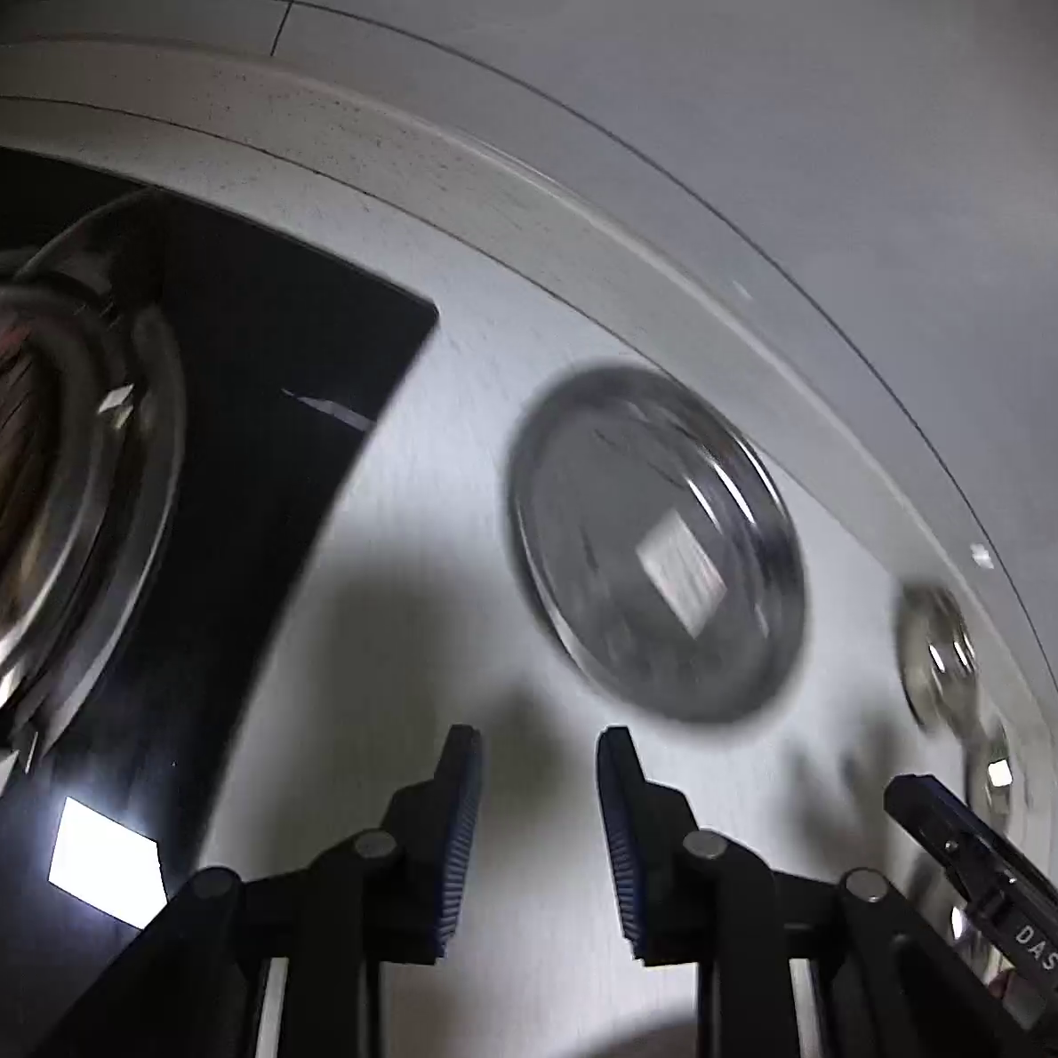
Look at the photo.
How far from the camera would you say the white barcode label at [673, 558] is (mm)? 250 mm
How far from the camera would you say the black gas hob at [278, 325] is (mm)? 179 mm
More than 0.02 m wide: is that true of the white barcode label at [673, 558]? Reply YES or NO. YES
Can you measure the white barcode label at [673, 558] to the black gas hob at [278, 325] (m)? 0.200 m
